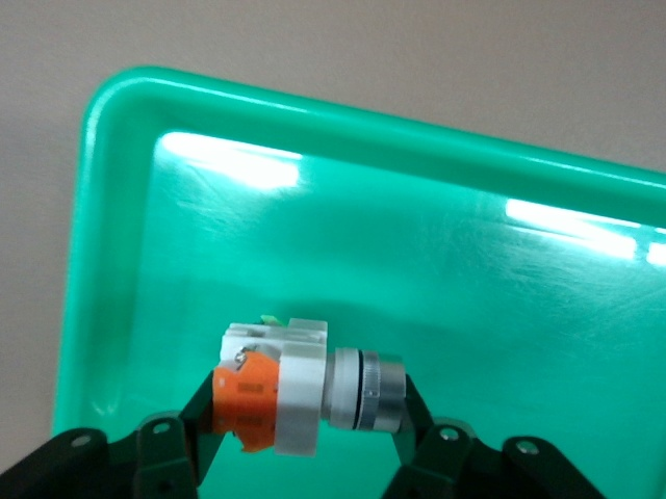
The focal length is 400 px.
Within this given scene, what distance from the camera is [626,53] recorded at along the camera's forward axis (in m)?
0.188

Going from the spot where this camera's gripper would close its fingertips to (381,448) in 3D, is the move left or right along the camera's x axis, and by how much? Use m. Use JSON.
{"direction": "right", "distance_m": 0.035}

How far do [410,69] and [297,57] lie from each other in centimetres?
5.3

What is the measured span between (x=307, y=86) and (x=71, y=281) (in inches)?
5.35

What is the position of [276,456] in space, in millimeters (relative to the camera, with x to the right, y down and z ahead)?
(-32, 110, 217)

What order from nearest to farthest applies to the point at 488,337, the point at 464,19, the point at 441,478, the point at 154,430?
the point at 441,478 < the point at 154,430 < the point at 464,19 < the point at 488,337

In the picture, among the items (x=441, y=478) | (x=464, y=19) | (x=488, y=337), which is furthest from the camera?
(x=488, y=337)

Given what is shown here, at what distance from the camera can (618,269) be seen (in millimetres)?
202

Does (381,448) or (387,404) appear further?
(381,448)

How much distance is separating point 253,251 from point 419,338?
9.5 cm

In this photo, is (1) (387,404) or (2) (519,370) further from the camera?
(2) (519,370)

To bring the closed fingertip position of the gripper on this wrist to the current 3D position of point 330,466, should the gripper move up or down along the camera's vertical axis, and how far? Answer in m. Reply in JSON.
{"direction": "down", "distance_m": 0.053}

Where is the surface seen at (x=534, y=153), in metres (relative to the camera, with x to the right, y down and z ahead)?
(0.084, -0.043, 0.170)

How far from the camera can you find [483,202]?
196mm

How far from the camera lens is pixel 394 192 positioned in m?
0.195

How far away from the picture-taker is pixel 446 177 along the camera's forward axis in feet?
0.625

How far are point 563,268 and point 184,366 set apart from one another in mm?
199

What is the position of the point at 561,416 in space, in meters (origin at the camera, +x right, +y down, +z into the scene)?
(0.120, 0.087, 0.214)

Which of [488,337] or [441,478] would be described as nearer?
[441,478]

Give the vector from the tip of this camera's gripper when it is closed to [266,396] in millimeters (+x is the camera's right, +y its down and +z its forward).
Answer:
(-11, -18, -41)

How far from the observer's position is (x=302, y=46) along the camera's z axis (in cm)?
18.5

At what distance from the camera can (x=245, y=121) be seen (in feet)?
0.572

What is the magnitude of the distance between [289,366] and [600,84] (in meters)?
0.193

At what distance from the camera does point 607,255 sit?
201 millimetres

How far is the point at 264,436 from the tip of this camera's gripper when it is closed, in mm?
40

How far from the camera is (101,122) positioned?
161mm

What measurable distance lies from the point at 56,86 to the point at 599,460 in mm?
335
